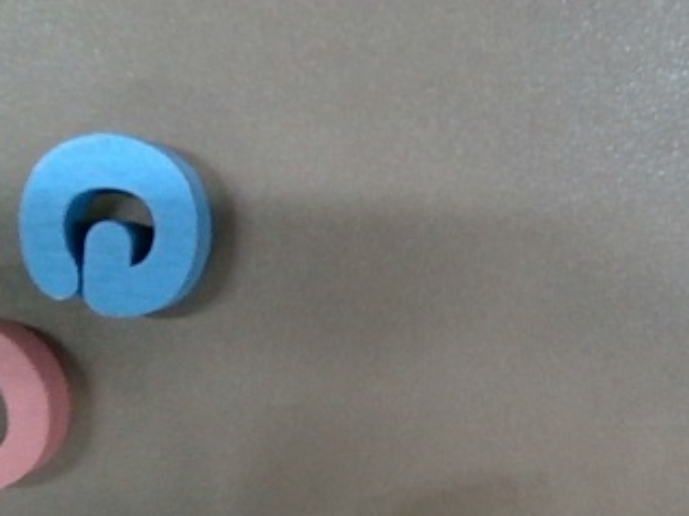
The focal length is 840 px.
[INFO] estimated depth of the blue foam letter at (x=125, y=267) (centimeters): 14
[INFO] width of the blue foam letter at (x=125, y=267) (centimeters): 3
